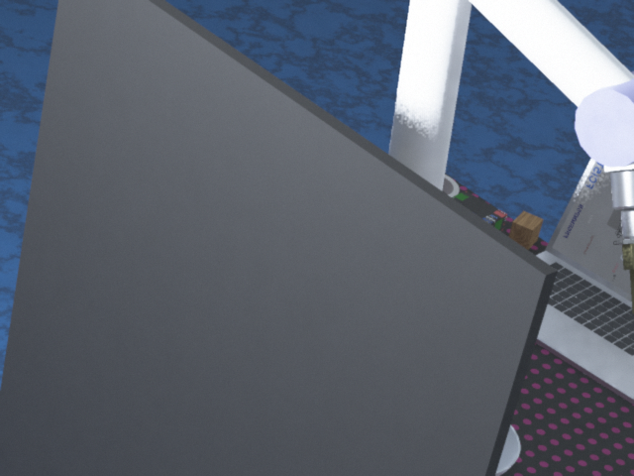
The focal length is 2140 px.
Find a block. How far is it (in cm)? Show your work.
Position in the image: (526, 229)
Edge pixels: (512, 224), (538, 235)
Span in the image = sqrt((538 - 512)^2 + (235 - 224)^2) = 28 px
Real span ≈ 4.5 cm
Depth = focal length * real span / span in the image = 2140 * 4.5 / 28 = 343.9 cm
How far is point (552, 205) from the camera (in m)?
5.09
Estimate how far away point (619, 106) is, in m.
2.78
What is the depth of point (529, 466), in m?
2.93
